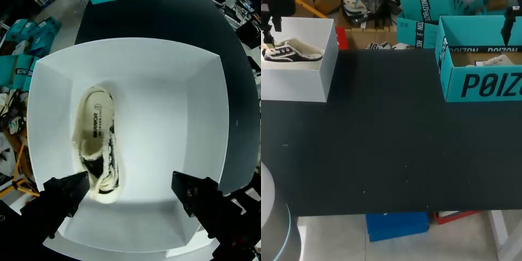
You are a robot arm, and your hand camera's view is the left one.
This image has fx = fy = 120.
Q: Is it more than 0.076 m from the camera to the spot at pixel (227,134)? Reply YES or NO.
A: YES
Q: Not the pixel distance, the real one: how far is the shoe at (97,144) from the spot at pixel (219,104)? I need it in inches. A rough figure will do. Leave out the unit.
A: 9
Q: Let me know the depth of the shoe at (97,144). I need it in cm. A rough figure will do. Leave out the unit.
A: 23
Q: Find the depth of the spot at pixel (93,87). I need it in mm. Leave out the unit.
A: 214
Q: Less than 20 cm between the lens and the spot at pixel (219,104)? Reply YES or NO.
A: YES
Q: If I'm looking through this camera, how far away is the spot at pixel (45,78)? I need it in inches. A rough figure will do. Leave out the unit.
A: 6
